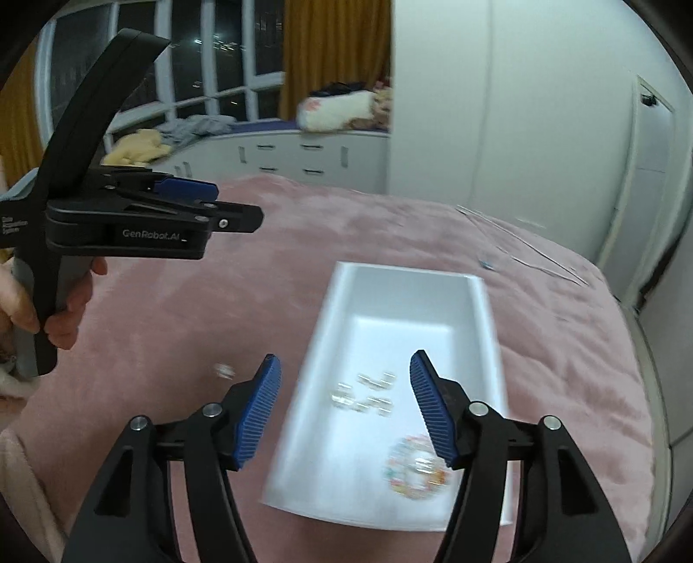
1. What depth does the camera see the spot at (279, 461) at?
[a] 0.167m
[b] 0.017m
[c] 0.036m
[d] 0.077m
[a] 0.167m
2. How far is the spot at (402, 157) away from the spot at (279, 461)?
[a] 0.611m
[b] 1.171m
[b] 1.171m
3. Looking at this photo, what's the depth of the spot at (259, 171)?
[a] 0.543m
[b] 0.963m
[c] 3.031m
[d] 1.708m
[d] 1.708m
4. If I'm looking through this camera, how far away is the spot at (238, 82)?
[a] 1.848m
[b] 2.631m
[a] 1.848m
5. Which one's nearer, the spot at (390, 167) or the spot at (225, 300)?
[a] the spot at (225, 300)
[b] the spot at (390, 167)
[a] the spot at (225, 300)
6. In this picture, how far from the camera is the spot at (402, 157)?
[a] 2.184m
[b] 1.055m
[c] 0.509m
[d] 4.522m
[b] 1.055m
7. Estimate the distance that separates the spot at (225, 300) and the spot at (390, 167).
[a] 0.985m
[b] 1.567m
[a] 0.985m
